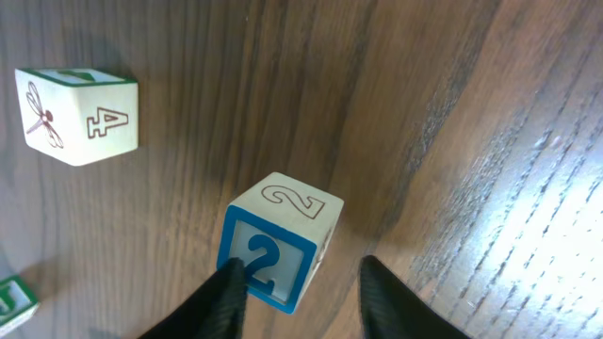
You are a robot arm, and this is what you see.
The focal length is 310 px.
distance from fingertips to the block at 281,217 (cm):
2
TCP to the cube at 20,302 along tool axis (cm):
9
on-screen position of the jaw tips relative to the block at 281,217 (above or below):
below
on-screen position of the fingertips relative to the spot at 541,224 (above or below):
below
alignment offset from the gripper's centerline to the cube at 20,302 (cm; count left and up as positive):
(+21, -11)
